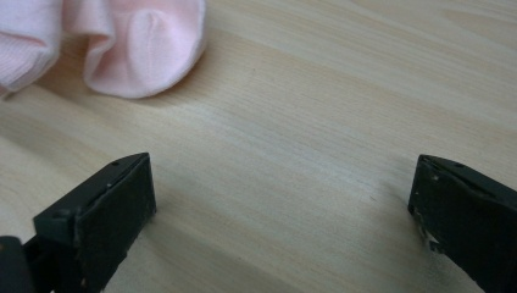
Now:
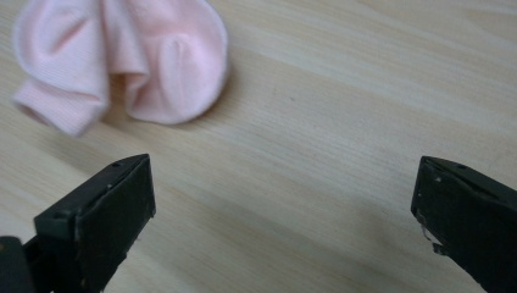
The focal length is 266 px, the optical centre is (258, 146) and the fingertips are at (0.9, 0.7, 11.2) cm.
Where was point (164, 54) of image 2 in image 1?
[134, 23]
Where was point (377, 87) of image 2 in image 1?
[360, 72]
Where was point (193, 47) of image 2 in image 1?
[168, 23]
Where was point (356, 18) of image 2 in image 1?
[338, 10]
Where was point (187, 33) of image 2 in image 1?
[163, 11]
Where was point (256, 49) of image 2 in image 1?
[235, 31]
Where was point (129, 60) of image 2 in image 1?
[93, 20]
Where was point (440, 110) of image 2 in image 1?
[426, 96]
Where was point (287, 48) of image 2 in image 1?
[267, 31]
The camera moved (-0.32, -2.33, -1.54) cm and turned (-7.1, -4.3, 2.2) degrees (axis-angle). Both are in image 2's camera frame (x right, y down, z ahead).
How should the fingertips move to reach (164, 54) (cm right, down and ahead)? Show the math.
Same point in image 1: (134, 23)
Lens distortion: small
Without the rotation = (134, 23) rotated by (7.1, 4.3, -2.2) degrees = (145, -10)
Shift in y = -10 − 54 = -64 px
Pixels from centre = -10 − 146 = -156 px
Depth = (focal length × move down − pixels from centre × move ahead) / shift = (266 × (-2.33) − (-156) × (-1.54)) / (-64) = (-619.78 − 240.24) / (-64) = -860.02 / (-64) = 13.4 cm
Right of the camera = (x − centre x) × depth / focal length = (164 − 258) × 13.4 / 266 = -4.7 cm
Down from the camera = (y − centre y) × depth / focal length = (54 − 146) × 13.4 / 266 = -4.6 cm
Offset = (right, down, depth) − fingertips = (-4.7, -4.6, 13.4) − (0.9, 0.7, 11.2) = (-5.6, -5.3, 2.2) cm
Between the fingers? no
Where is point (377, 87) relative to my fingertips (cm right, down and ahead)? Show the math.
Same point in image 1: (360, 72)
Lens distortion: small
Without the rotation = (360, 72) rotated by (7.1, 4.3, -2.2) degrees = (385, 27)
Shift in y = 27 − 87 = -60 px
Pixels from centre = 27 − 146 = -119 px
Depth = (focal length × move down − pixels from centre × move ahead) / shift = (266 × (-2.33) − (-119) × (-1.54)) / (-60) = (-619.78 − 183.26) / (-60) = -803.04 / (-60) = 13.4 cm
Right of the camera = (x − centre x) × depth / focal length = (377 − 258) × 13.4 / 266 = 6.0 cm
Down from the camera = (y − centre y) × depth / focal length = (87 − 146) × 13.4 / 266 = -3.0 cm
Offset = (right, down, depth) − fingertips = (6.0, -3.0, 13.4) − (0.9, 0.7, 11.2) = (5.1, -3.7, 2.2) cm
Between the fingers? no
